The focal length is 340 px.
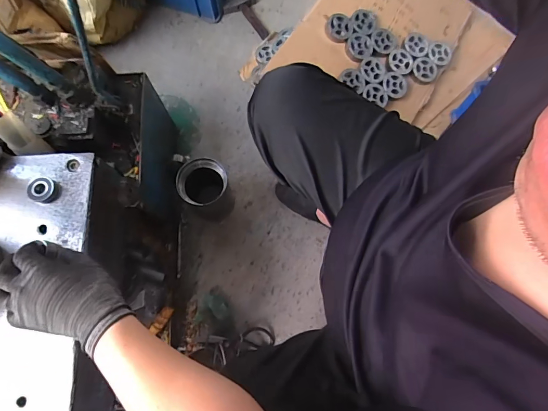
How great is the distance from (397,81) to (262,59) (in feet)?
1.404

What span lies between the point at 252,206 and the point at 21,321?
625 mm

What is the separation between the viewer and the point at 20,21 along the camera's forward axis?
0.919m

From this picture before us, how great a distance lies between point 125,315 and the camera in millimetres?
403

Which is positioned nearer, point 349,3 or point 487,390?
point 487,390

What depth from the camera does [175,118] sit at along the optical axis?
1.061 metres

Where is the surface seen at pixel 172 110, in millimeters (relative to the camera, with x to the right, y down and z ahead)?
(-319, -299, 1063)

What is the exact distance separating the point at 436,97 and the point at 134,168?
913 millimetres

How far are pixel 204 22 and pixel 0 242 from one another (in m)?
0.960

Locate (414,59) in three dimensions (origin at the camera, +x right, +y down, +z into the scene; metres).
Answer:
(0.426, -0.444, 1.026)

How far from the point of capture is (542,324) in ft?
0.627

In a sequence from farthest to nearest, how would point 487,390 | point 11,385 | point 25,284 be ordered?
point 11,385, point 25,284, point 487,390

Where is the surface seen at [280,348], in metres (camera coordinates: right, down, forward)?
(0.010, 0.212, 0.499)

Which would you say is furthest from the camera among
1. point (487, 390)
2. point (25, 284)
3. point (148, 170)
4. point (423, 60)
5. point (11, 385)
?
point (423, 60)

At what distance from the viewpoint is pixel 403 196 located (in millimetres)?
379

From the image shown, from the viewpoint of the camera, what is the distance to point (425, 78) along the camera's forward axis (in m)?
1.039

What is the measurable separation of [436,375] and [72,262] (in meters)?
0.422

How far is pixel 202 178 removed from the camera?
3.229 ft

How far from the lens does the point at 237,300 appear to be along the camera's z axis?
889mm

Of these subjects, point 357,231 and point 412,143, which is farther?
point 412,143

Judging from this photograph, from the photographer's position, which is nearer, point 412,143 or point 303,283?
point 412,143

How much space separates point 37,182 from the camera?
501 mm

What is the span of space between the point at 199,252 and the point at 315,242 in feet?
1.056
